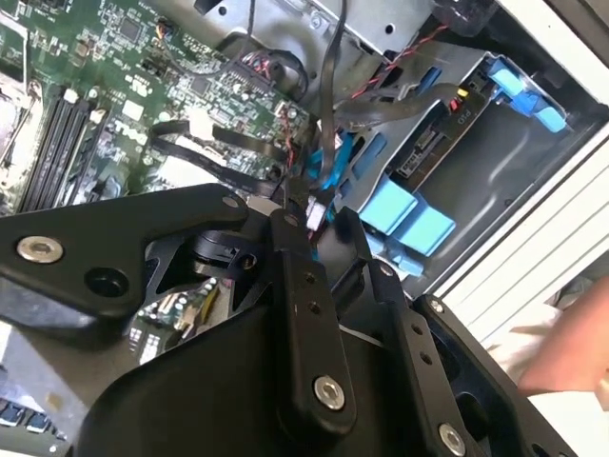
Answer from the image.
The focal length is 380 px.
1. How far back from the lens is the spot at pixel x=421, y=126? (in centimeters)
That's 19.4 centimeters.
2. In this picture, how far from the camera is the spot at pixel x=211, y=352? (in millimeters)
Its depth is about 70 millimeters.
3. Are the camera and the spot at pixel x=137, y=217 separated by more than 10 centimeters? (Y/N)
N
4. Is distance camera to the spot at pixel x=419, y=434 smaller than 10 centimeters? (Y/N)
Y
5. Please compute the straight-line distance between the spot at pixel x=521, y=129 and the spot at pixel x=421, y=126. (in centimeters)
I get 7.8 centimeters.
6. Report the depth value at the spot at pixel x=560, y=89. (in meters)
I'd say 0.175 meters.
